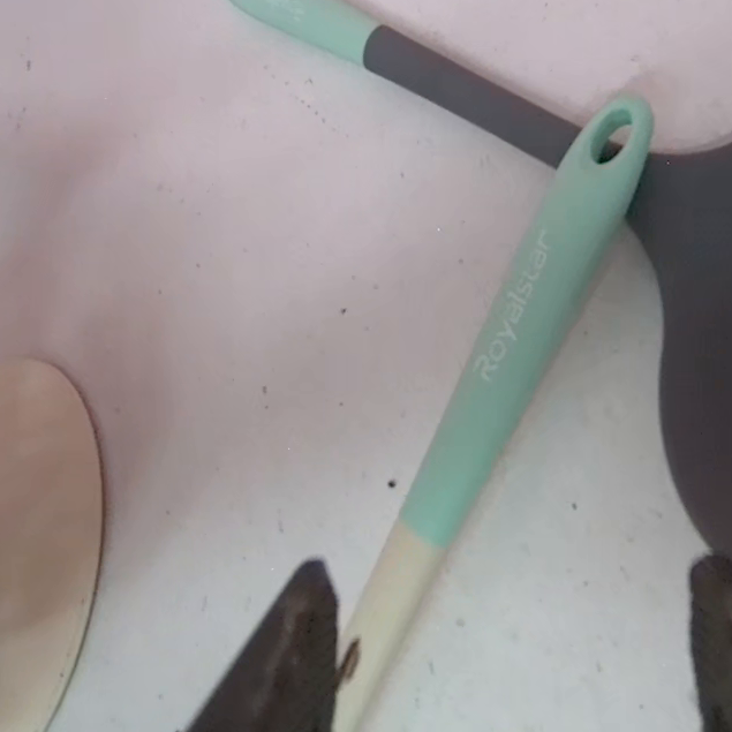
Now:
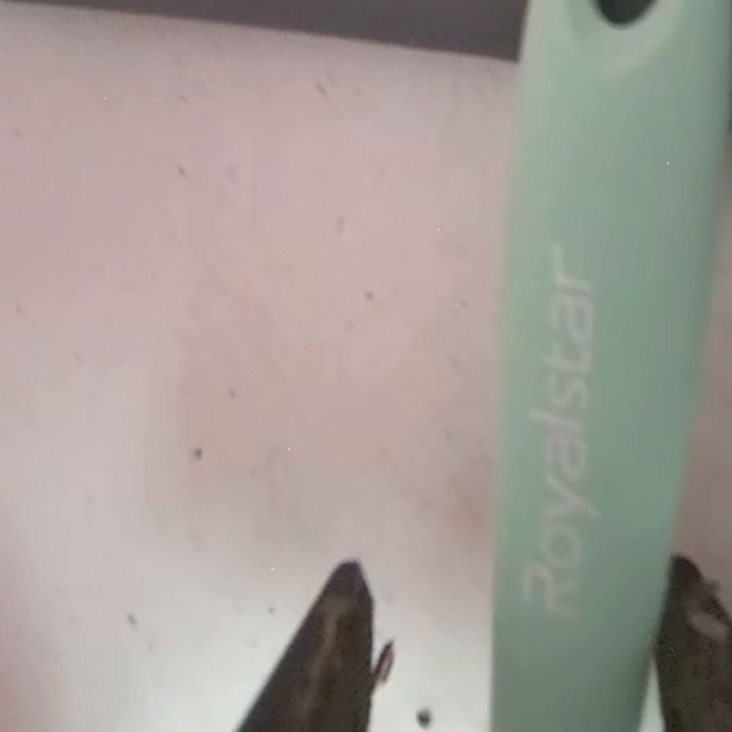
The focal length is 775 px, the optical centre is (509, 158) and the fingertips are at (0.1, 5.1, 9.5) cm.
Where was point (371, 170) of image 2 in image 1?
[487, 203]
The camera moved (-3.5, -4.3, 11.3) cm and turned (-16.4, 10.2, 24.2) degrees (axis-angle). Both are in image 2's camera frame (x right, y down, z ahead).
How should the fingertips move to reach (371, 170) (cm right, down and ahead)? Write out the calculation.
Same point in image 1: (487, 203)
Lens distortion: small
Without the rotation = (487, 203) rotated by (16.4, -10.2, -24.2) degrees = (322, 18)
Disparity in y = 18 − 170 = -152 px
Pixels from centre = 18 − 158 = -140 px
Depth = (focal length × move down − pixels from centre × move ahead) ÷ disparity = (775 × (-4.3) − (-140) × 11.3) ÷ (-152) = (-3332.5 − (-1582)) ÷ (-152) = -1750.5 ÷ (-152) = 11.5 cm
Right of the camera = (x − centre x) × depth ÷ focal length = (371 − 509) × 11.5 ÷ 775 = -2.0 cm
Down from the camera = (y − centre y) × depth ÷ focal length = (170 − 158) × 11.5 ÷ 775 = 0.2 cm
From the fingertips = (right, down, depth) − fingertips = (-2.0, 0.2, 11.5) − (0.1, 5.1, 9.5) = (-2.1, -4.9, 2.0) cm
If I closed now, would that point be between the fingertips? no
